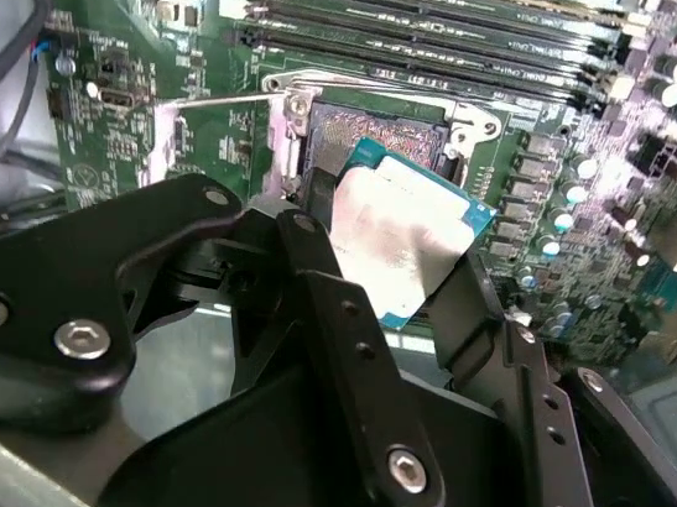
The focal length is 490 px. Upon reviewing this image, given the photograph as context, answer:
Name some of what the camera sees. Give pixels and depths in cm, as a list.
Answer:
- cpu (397, 238): 15.1 cm
- socket (373, 126): 21.2 cm

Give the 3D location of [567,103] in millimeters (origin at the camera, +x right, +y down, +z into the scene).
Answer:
(95, -62, 201)

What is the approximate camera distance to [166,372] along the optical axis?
227 mm

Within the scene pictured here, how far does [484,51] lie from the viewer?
0.20m

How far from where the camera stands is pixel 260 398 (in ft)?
0.24

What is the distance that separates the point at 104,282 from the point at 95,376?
0.02 meters

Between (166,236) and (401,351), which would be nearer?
(166,236)

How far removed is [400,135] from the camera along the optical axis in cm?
21.3

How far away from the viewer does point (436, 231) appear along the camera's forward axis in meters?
0.15

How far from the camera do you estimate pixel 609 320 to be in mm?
260

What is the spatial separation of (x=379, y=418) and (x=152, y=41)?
0.636 feet

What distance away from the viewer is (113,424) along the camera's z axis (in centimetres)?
6.7

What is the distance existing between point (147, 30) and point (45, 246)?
160mm

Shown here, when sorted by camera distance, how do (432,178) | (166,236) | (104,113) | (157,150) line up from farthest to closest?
(104,113) → (157,150) → (432,178) → (166,236)

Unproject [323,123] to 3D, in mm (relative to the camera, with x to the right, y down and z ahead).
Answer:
(-6, -56, 211)

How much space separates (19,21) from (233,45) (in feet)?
0.32

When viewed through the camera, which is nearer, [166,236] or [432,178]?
[166,236]

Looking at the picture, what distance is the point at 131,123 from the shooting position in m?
0.22
